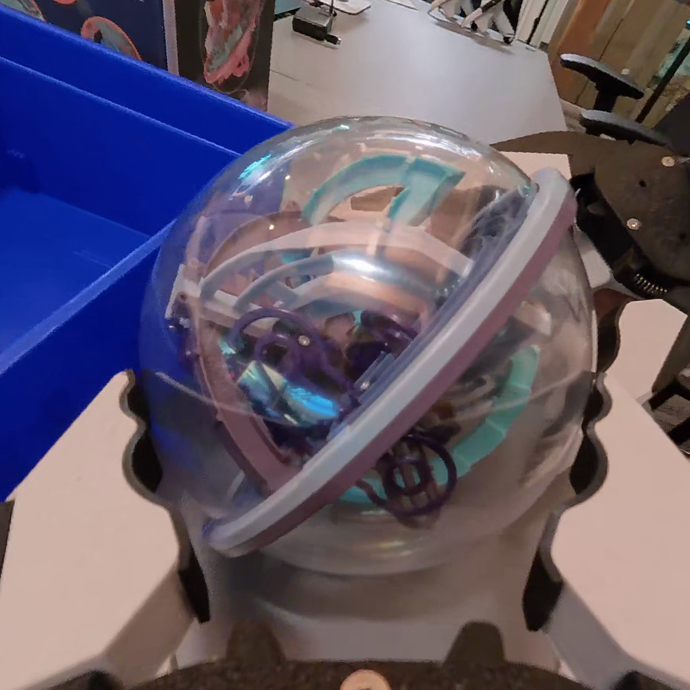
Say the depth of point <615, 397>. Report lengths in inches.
Somewhere near 4.2 inches.
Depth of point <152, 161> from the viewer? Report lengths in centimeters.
29.3 centimeters.
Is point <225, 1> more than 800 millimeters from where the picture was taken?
no
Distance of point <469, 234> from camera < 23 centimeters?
yes
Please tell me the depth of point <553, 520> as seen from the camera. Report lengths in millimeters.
It's 73 millimeters away.
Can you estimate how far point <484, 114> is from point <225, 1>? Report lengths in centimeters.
Roughly 53.1 centimeters in a straight line.
